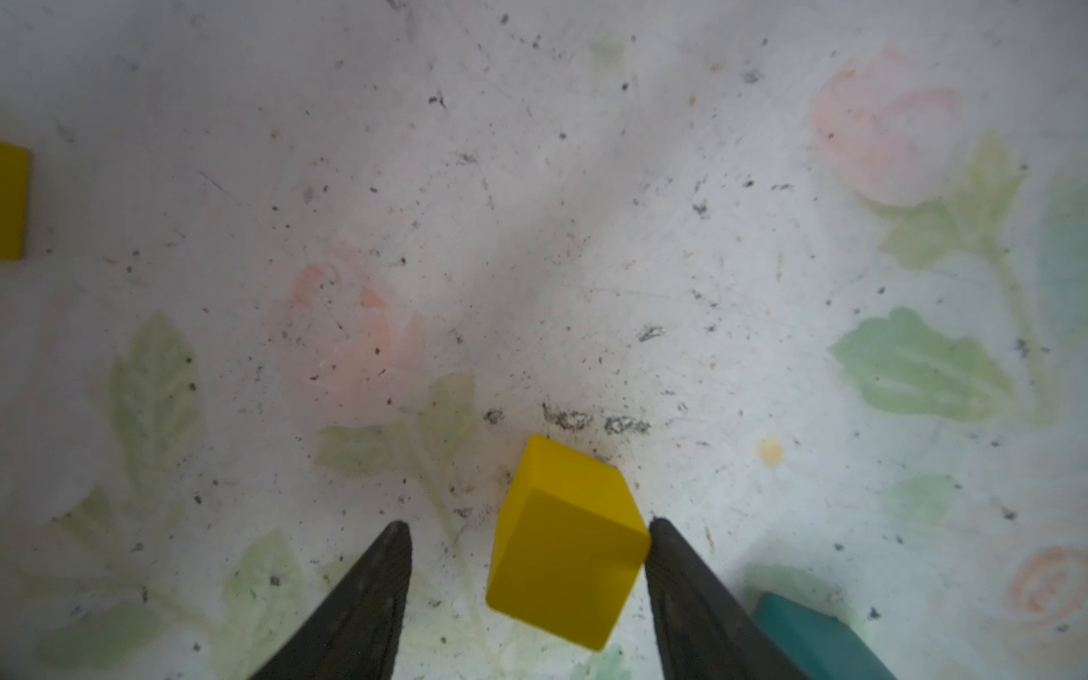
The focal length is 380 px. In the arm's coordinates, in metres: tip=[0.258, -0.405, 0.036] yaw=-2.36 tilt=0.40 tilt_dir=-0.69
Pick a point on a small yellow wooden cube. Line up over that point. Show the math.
Small yellow wooden cube: pixel (565, 547)
Going straight down, the gripper lands at: (526, 548)
Offset right in the image ≈ 0.009 m
Offset up in the image ≈ 0.005 m
Image right, in the arm's axes = (cos(yaw), sin(yaw)) = (cos(-2.36), sin(-2.36)) = (-0.710, -0.704)
Image up, in the arm's axes = (-sin(yaw), cos(yaw)) = (0.704, -0.710)
Move = offset right · image right + offset up · image up = 0.009 · (-0.710, -0.704) + 0.005 · (0.704, -0.710) = (-0.003, -0.010) m
New position = tip + move = (0.258, -0.405) + (-0.003, -0.010) = (0.255, -0.415) m
Distance to move = √((-0.003)² + (-0.010)²) = 0.010 m
Lined up before moving (within 0.02 m)? 0.010 < 0.02, so yes
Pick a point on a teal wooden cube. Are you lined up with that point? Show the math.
Teal wooden cube: pixel (812, 642)
Going straight down, the gripper lands at: (526, 548)
Offset right in the image ≈ 0.076 m
Offset up in the image ≈ -0.029 m
Image right, in the arm's axes = (cos(yaw), sin(yaw)) = (cos(-2.36), sin(-2.36)) = (-0.710, -0.704)
Image up, in the arm's axes = (-sin(yaw), cos(yaw)) = (0.704, -0.710)
Move = offset right · image right + offset up · image up = 0.076 · (-0.710, -0.704) + (-0.029) · (0.704, -0.710) = (-0.074, -0.033) m
New position = tip + move = (0.258, -0.405) + (-0.074, -0.033) = (0.184, -0.438) m
Distance to move = √((-0.074)² + (-0.033)²) = 0.081 m
Lined up (within 0.02 m)? 0.081 ≥ 0.02, so no
